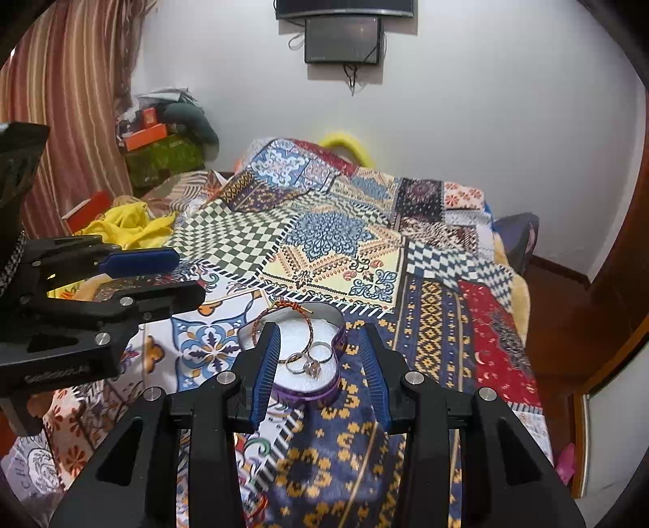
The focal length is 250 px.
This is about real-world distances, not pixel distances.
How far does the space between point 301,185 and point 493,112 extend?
3.769 feet

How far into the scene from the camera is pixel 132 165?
4.207ft

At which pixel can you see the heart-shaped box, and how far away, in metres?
(321, 390), 0.171 metres

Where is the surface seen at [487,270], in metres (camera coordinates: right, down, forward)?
(0.302, 0.003, 0.370)

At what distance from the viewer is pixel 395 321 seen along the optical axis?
255mm

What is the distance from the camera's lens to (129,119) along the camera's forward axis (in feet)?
3.881

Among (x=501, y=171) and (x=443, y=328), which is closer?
(x=443, y=328)

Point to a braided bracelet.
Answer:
(284,321)

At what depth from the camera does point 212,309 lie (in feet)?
0.897

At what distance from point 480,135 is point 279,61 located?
1.179 metres

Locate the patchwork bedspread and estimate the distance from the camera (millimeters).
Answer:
(333, 248), 337 millimeters

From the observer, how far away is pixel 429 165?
3.924 ft

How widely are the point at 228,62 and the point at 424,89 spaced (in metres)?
1.185

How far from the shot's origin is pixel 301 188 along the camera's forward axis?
58.6 centimetres

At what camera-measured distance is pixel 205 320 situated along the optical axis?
0.841ft

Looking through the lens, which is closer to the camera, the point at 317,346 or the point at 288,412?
the point at 288,412

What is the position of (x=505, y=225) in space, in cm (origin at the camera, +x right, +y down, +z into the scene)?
(102.7, -23.6, 106.2)

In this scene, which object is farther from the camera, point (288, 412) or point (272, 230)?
point (272, 230)

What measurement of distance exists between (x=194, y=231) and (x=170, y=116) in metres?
1.336

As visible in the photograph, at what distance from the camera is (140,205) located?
60.2 cm
